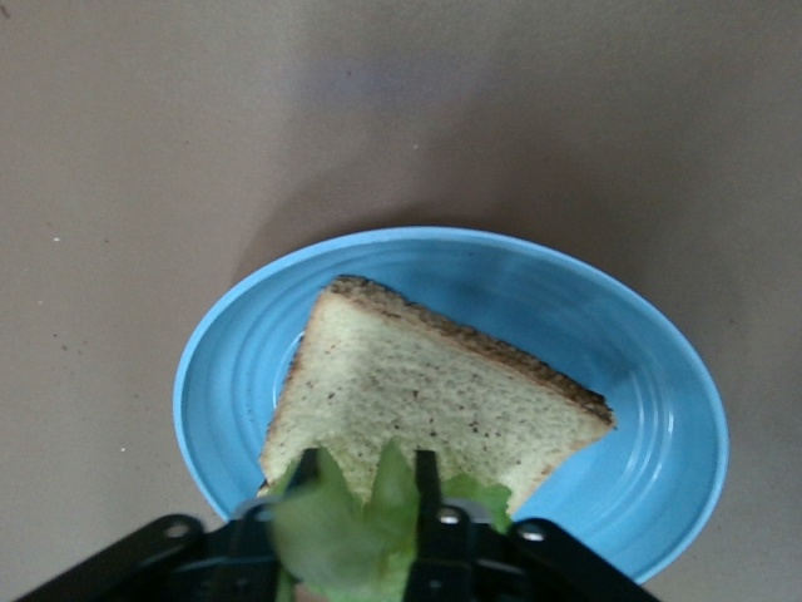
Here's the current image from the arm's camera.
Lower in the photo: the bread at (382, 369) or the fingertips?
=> the fingertips
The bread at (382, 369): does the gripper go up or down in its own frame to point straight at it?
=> up
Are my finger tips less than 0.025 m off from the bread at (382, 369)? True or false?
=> false
